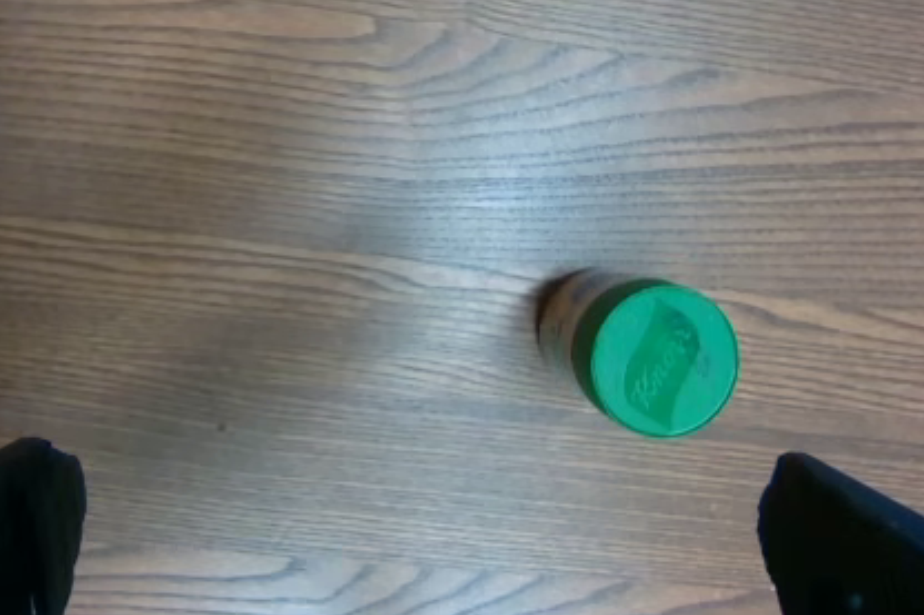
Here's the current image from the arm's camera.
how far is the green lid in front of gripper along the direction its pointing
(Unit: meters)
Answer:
0.180
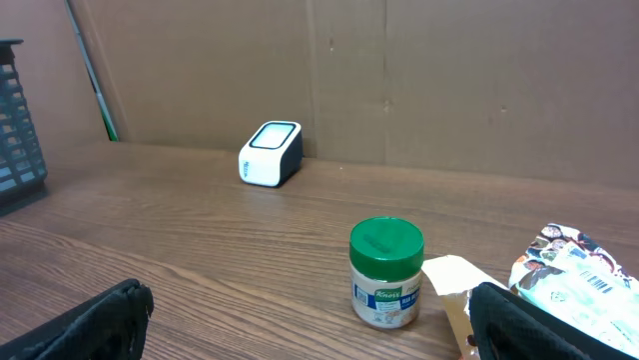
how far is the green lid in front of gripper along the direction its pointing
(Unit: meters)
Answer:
0.167
